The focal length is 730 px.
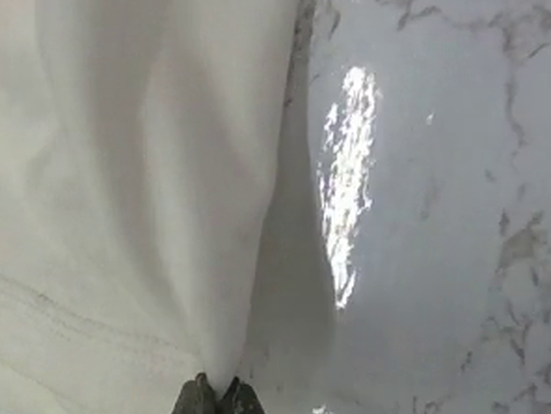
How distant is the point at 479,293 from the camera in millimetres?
140

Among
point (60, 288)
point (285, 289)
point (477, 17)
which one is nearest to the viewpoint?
point (477, 17)

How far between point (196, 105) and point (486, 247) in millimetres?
65

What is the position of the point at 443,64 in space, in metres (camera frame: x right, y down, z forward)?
(0.031, -0.026, 0.139)

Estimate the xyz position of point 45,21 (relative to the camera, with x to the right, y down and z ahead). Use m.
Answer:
(-0.050, -0.040, 0.160)

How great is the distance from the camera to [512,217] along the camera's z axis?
0.446 feet

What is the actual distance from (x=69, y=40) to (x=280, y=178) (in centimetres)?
5.3

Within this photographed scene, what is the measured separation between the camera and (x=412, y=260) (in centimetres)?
14.5

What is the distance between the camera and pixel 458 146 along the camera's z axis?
139 millimetres

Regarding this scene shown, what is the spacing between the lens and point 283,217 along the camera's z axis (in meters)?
0.15

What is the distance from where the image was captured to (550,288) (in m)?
0.13

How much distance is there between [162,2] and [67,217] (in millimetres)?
54

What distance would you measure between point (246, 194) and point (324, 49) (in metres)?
0.03

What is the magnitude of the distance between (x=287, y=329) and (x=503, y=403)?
0.05m

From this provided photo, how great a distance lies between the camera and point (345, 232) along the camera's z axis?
0.492ft

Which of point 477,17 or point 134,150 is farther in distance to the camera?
point 134,150

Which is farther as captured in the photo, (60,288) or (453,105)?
(60,288)

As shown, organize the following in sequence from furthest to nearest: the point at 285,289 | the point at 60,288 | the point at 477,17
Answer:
the point at 60,288, the point at 285,289, the point at 477,17

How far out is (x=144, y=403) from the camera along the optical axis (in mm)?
171

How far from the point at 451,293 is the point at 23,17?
0.381 ft

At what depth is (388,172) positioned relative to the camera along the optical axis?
145 millimetres

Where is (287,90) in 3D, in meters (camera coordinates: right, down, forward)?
(0.002, -0.023, 0.152)

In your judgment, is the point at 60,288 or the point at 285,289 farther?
the point at 60,288
